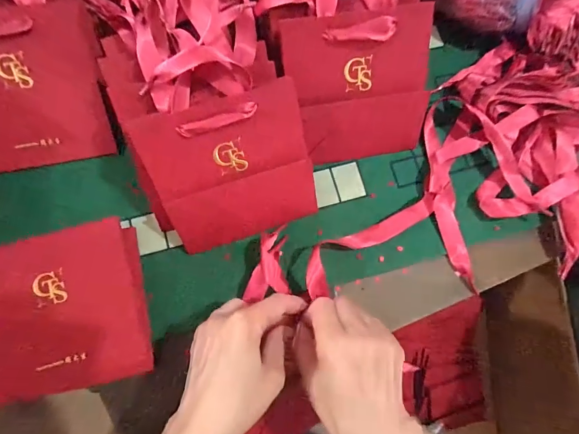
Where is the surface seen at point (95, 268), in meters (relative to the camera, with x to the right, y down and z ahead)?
(-0.184, 0.049, 0.326)

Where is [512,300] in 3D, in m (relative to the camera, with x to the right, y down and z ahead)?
(0.504, 0.190, 0.768)

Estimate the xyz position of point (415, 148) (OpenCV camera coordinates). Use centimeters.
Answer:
(14.2, -7.7, 38.9)

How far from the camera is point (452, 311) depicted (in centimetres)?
75.0

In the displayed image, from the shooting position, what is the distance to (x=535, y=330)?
71.0 centimetres

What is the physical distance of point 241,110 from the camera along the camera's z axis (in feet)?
0.942

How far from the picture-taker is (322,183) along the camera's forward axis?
0.375m

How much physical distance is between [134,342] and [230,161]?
193mm

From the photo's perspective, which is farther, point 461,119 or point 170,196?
point 461,119

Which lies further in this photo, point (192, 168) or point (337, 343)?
point (192, 168)

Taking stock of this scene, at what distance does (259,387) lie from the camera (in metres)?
0.245

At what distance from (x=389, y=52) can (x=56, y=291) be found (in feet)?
1.243

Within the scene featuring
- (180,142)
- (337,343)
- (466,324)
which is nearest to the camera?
(337,343)

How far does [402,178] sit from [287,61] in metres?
0.176

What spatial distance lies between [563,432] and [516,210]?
580mm

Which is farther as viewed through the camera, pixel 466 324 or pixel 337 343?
pixel 466 324

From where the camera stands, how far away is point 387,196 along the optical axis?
1.244 ft

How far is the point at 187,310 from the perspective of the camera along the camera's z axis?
0.338 meters

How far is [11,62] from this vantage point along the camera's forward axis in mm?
324

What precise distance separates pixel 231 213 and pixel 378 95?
7.40 inches

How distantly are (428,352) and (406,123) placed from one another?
59.5 centimetres

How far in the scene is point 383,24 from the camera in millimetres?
309

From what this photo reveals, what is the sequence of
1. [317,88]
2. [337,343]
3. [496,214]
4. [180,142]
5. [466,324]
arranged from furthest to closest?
[466,324] > [496,214] > [317,88] > [180,142] > [337,343]
